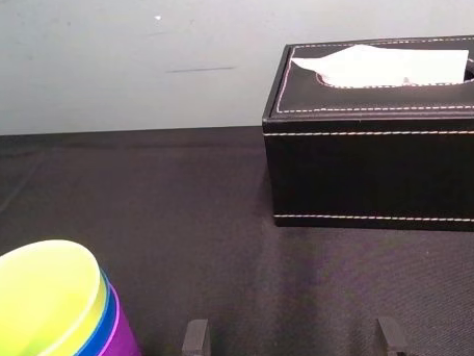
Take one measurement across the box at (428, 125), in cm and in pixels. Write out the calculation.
Real size ≈ 14.6 cm
Edge pixels: (428, 39), (428, 228)
Size in the image = 228 - 39 = 189 px
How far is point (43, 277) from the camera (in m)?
0.19
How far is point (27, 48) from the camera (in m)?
0.70
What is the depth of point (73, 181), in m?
0.40
